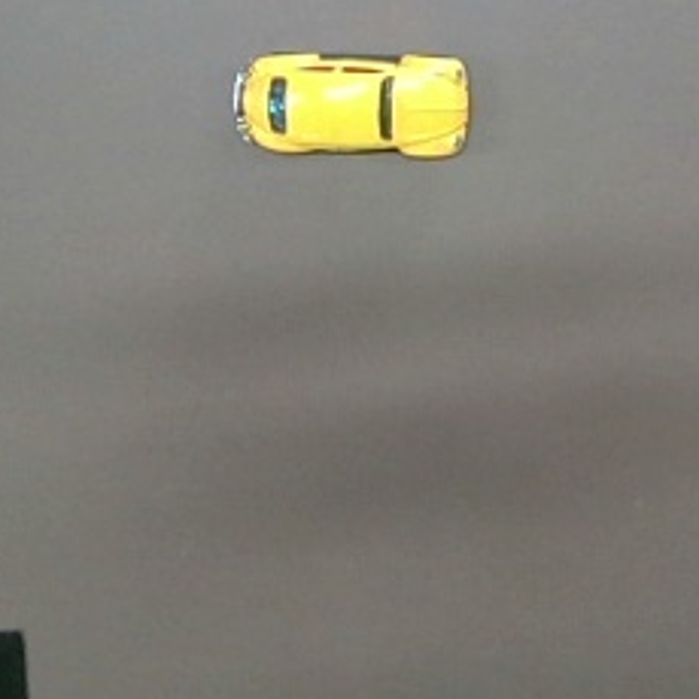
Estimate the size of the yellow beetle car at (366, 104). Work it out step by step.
Physical size ≈ 11.1 cm
Edges: (234, 101), (468, 107)
Apparent size = √((468 - 234)² + (107 - 101)²) = 234 px
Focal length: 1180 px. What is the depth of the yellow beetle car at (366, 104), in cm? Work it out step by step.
Distance from the camera = focal length · physical size / apparent size = 1180 · 11.1 / 234 = 56.0 cm
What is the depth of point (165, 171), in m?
0.58
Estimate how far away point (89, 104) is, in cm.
57.0
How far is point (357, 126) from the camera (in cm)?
54.7
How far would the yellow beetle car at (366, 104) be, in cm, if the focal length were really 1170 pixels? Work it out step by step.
Distance from the camera = focal length · physical size / apparent size = 1170 · 11.1 / 234 = 55.5 cm
